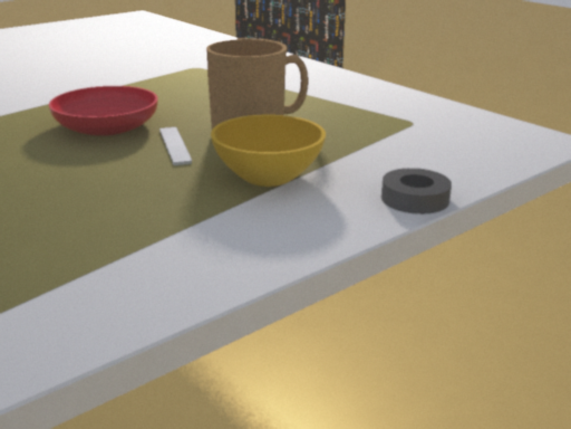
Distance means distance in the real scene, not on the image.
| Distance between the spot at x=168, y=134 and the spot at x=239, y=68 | 5 inches |
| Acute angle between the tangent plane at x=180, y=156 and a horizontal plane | 2 deg |
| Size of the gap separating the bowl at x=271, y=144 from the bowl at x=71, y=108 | 5 inches |
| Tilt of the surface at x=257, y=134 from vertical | 30 deg |
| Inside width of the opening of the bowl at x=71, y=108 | 5 inches |
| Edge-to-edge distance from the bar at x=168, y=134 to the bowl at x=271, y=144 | 2 inches |
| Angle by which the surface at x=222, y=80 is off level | 88 deg |
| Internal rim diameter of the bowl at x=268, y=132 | 4 inches |
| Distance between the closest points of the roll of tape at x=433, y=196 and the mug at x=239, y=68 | 7 inches |
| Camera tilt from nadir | 64 deg |
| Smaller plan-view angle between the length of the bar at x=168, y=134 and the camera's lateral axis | 73 deg |
